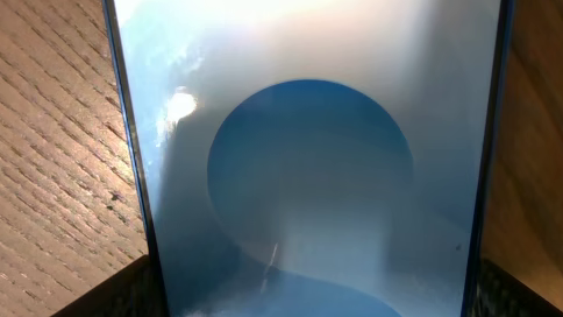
Q1. Compute the depth of the spot at pixel 230,108 in camera coordinates.
A1. around 7.6 centimeters

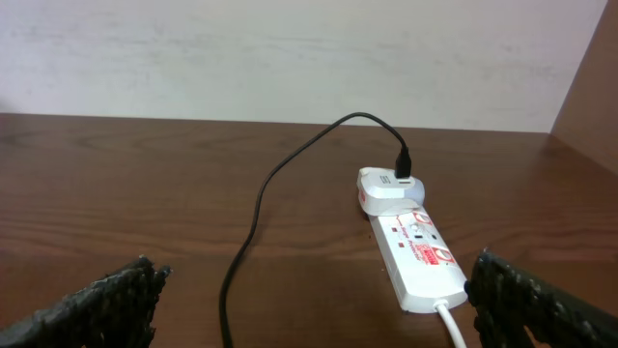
Q2. Compute the depth of the spot at pixel 288,218 in camera coordinates.
A2. around 37.0 centimeters

